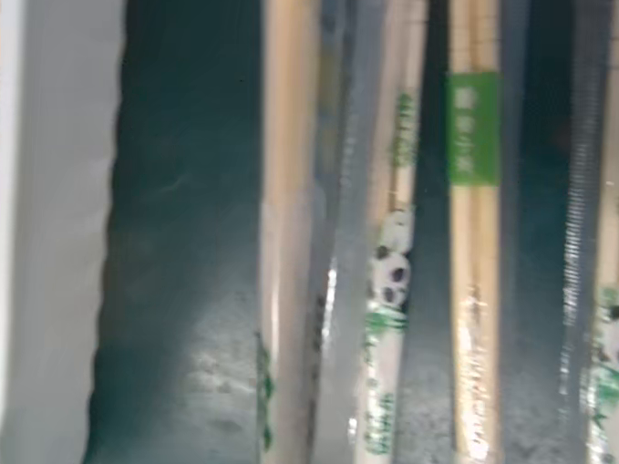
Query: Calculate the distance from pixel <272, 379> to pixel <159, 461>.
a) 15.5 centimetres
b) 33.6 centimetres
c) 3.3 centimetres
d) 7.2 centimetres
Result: a) 15.5 centimetres
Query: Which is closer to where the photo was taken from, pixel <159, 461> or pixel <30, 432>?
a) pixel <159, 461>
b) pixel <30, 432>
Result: b) pixel <30, 432>
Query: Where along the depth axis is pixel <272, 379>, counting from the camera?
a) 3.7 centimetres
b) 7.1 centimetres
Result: b) 7.1 centimetres
